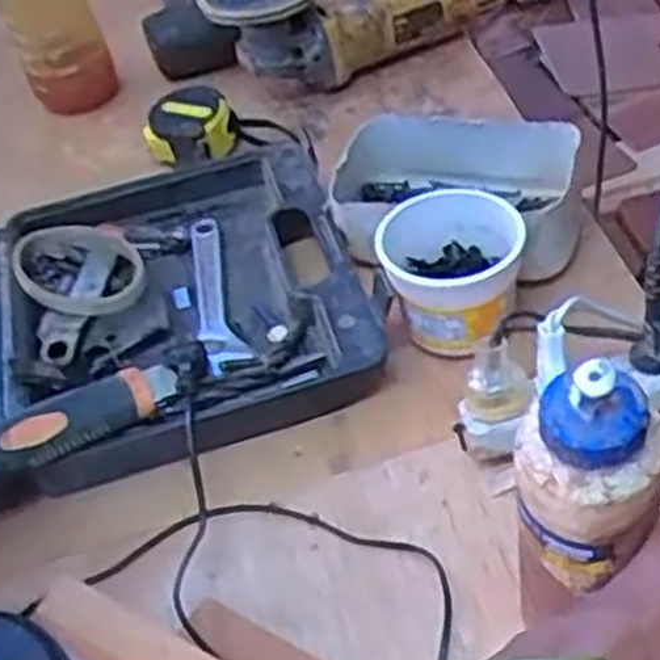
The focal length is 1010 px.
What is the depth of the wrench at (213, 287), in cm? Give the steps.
Edge pixels: (192, 223), (233, 362)
Real span across the line of sight ≈ 10.3 cm
Span in the image = sqrt((233 - 192)^2 + (362 - 223)^2) = 145 px
Distance from the camera = focal length * real span / span in the image = 1010 * 10.3 / 145 = 71.7 cm
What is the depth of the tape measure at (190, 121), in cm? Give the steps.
Edge pixels: (143, 128), (237, 128)
Real span across the line of sight ≈ 8.0 cm
Span in the image = 237 - 143 = 94 px
Distance from the camera = focal length * real span / span in the image = 1010 * 8.0 / 94 = 86.0 cm
